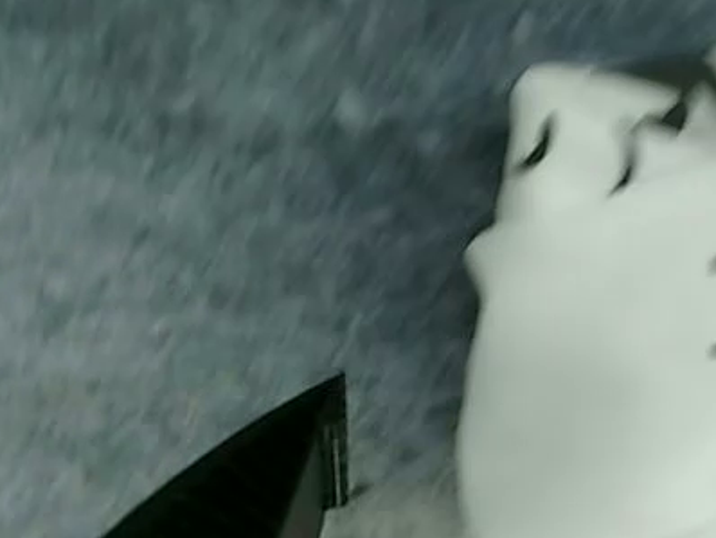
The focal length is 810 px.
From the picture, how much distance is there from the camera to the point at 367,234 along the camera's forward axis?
0.180 m

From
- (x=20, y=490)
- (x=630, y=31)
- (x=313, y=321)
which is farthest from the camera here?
(x=20, y=490)

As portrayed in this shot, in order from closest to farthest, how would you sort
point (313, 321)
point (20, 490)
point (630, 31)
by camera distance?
point (630, 31) < point (313, 321) < point (20, 490)

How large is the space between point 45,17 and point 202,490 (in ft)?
0.352

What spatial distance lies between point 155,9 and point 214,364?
0.080 m

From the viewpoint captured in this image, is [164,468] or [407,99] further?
[164,468]

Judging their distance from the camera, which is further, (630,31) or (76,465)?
(76,465)

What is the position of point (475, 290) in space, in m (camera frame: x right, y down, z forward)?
(0.027, 0.005, 0.185)

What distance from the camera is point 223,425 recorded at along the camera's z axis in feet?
0.659

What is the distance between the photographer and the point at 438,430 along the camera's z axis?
0.657ft

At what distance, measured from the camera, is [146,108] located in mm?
170

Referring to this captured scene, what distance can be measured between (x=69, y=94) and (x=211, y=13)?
3.5 centimetres

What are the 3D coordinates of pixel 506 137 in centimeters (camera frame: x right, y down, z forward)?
(3.1, -2.7, 16.7)

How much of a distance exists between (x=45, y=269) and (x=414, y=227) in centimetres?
8.3

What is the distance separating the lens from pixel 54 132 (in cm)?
17.4

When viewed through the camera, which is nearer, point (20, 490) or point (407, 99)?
point (407, 99)

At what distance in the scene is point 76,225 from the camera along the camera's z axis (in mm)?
182

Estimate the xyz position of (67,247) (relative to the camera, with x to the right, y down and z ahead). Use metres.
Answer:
(-0.065, -0.005, 0.184)

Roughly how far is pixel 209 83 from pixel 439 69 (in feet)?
0.153

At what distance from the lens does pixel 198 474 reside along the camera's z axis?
0.106m

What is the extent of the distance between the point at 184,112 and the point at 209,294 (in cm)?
4.2

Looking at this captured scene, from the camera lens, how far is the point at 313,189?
0.176m

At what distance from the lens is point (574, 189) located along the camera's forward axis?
0.125 m
